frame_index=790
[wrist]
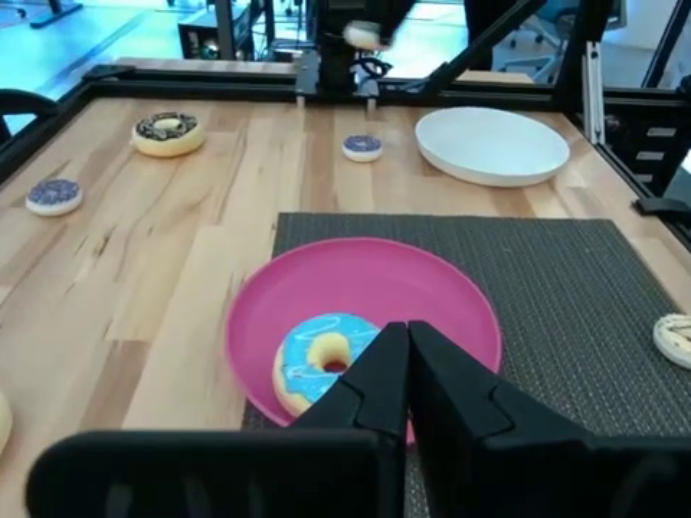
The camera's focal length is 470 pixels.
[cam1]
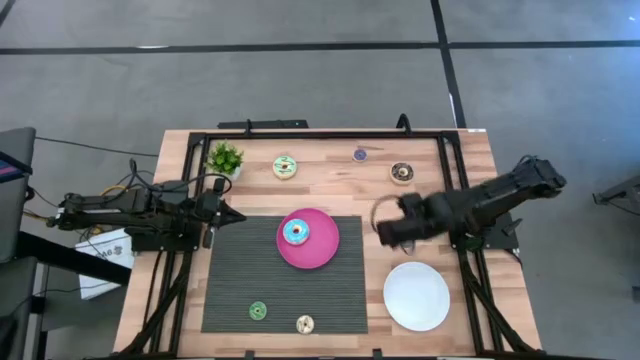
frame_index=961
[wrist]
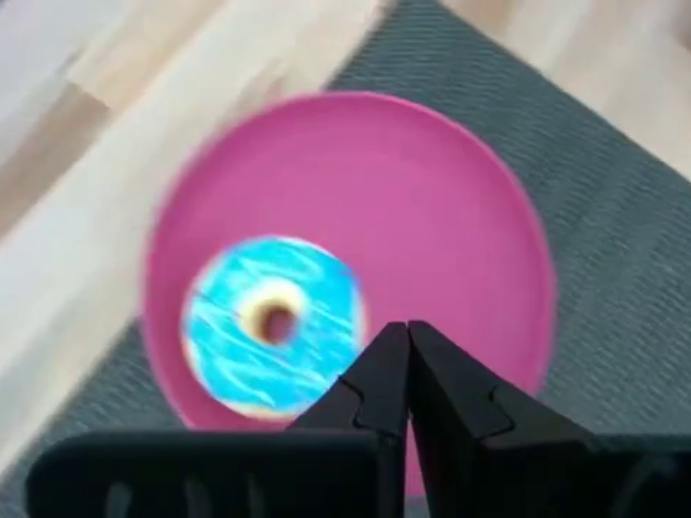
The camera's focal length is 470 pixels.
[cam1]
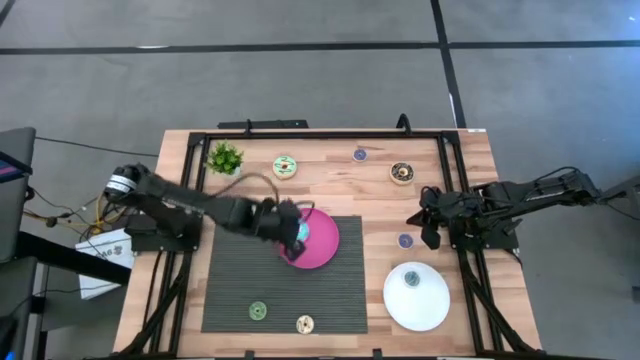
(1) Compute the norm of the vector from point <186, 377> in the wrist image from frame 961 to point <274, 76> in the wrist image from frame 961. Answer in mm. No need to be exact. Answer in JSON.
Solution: {"result_mm": 169}
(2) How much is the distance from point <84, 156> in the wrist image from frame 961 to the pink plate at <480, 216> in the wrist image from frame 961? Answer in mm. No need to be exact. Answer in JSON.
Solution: {"result_mm": 211}
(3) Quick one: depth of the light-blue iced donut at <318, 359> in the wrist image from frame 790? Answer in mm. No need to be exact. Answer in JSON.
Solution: {"result_mm": 303}
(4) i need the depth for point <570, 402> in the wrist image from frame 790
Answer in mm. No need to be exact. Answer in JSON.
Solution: {"result_mm": 317}
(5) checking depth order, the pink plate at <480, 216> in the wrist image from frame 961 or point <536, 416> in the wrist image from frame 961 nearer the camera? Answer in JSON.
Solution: {"result": "point <536, 416> in the wrist image from frame 961"}
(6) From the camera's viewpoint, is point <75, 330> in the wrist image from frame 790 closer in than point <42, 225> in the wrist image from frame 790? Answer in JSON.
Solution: {"result": true}
